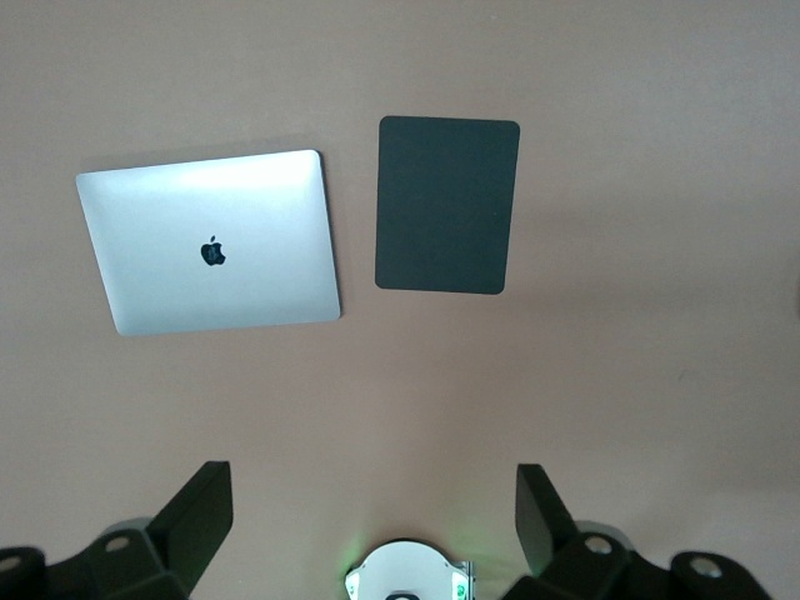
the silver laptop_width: 21.1 centimetres
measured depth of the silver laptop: 60.6 centimetres
